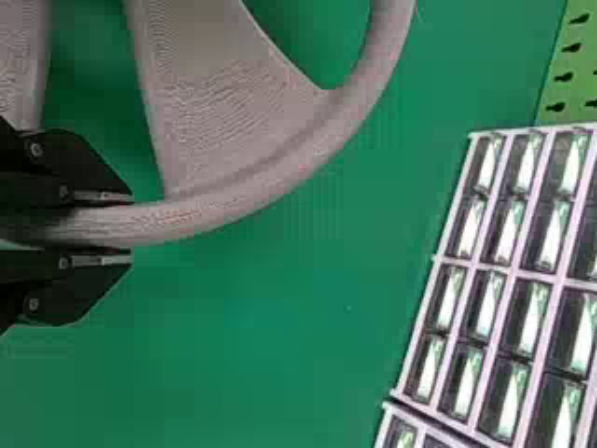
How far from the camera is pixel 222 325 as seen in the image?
0.32 metres

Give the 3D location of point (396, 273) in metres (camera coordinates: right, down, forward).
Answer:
(0.107, 0.054, 0.442)

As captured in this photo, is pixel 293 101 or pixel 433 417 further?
pixel 433 417

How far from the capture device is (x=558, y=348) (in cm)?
35.4

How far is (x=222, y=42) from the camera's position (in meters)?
0.16

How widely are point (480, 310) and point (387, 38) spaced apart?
329 millimetres

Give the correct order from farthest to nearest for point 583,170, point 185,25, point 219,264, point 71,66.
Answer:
point 583,170 → point 219,264 → point 71,66 → point 185,25

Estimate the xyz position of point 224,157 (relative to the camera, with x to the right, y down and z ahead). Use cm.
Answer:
(-2.9, -2.6, 15.9)

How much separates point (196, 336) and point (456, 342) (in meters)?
0.27

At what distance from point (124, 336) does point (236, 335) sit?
9.0 cm

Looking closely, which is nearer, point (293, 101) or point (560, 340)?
point (293, 101)

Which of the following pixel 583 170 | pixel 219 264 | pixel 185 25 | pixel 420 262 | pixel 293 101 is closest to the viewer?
pixel 185 25

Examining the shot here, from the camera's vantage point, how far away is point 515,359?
14.73 inches

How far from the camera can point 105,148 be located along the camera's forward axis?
0.847 ft

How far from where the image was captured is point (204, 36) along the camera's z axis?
0.15m

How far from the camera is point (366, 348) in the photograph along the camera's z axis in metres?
0.42

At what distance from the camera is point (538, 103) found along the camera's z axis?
60.8cm

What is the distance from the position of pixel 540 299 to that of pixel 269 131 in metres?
0.34

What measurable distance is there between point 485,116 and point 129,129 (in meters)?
0.44

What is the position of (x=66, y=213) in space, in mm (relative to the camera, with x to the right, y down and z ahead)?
(-71, -3, 121)

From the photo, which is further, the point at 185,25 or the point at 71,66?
the point at 71,66

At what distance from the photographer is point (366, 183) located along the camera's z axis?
0.41 metres

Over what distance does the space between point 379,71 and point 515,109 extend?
0.49 m
